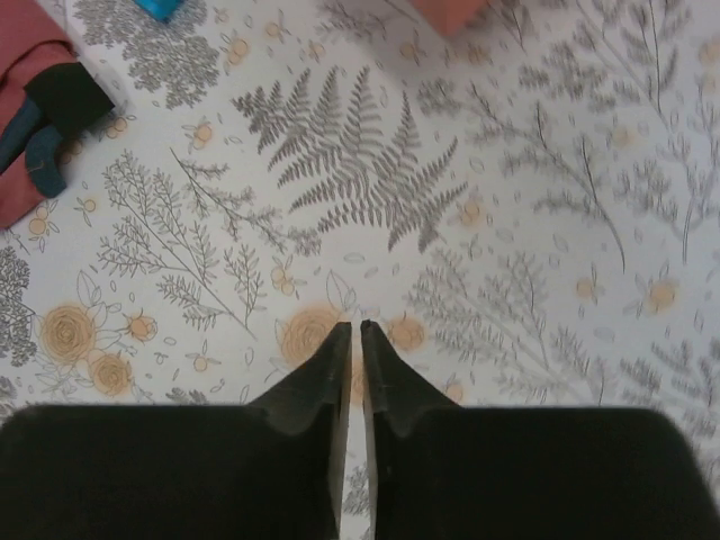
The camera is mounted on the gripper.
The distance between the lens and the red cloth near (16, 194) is 0.283 meters.
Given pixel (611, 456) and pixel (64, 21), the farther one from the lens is pixel (64, 21).
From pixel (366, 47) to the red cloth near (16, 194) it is 0.244 meters.
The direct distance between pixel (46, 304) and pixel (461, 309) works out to 0.278 meters.
